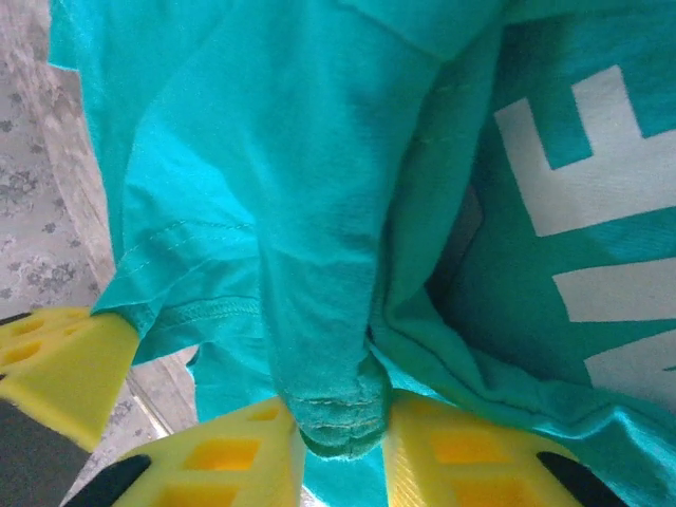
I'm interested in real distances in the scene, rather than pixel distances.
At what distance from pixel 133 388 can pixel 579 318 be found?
62.0 centimetres

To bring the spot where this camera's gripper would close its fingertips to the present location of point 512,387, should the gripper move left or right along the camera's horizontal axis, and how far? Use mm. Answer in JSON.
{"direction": "right", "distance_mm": 31}

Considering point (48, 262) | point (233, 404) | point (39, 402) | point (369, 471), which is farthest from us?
point (48, 262)

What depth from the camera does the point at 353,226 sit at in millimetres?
61

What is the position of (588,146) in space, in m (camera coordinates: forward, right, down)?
(0.060, 0.037, -0.016)

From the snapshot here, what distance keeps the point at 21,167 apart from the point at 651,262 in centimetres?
55.5

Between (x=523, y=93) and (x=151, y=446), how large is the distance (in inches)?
3.26

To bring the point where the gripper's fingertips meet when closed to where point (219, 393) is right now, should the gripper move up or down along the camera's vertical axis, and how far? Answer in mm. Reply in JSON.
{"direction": "down", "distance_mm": 35}

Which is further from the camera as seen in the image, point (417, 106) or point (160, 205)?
point (160, 205)

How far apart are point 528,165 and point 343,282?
0.036 m

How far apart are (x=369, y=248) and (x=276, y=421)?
0.038 meters

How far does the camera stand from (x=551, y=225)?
0.068 m

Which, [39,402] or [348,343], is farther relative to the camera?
[39,402]

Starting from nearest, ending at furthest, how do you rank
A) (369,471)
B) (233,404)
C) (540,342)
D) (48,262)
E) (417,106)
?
(417,106) → (540,342) → (369,471) → (233,404) → (48,262)

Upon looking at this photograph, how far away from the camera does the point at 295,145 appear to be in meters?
0.062

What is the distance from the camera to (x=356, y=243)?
62 millimetres

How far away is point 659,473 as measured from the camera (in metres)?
0.069

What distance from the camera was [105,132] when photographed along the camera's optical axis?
14.4 centimetres

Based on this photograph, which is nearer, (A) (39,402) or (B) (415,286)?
(B) (415,286)

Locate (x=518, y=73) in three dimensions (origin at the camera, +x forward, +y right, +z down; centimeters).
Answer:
(6.3, 2.8, -2.8)

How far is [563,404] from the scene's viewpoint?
74 millimetres

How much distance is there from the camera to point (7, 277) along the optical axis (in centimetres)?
45.9

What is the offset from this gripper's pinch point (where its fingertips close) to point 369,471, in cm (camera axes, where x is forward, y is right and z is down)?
(5.0, 0.9, 4.1)

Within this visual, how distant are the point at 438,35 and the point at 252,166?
0.036 meters

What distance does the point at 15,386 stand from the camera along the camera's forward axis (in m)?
0.113

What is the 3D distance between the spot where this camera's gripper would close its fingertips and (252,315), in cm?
6.8

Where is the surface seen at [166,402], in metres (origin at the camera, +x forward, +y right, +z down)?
(0.423, -0.178, 0.154)
